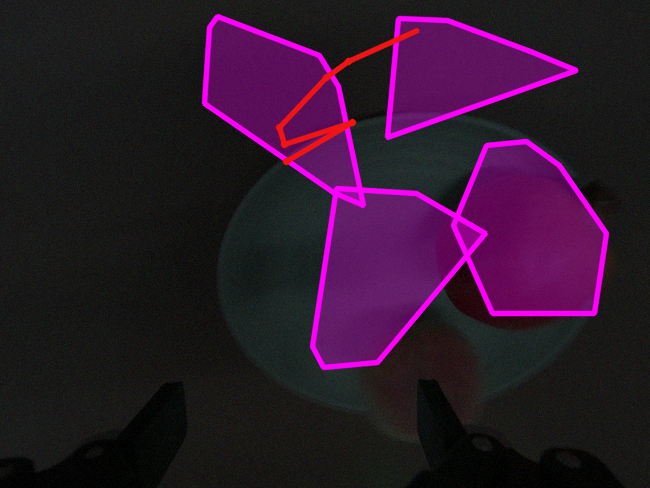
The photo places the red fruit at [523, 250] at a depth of 155 millimetres.
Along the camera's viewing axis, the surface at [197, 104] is 212 millimetres out.
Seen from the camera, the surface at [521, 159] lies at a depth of 206 millimetres.
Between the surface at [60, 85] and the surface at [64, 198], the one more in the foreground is the surface at [60, 85].
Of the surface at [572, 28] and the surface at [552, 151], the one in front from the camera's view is the surface at [572, 28].
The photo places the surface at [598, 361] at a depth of 303 millimetres.
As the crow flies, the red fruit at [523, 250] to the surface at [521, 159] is 74 millimetres.
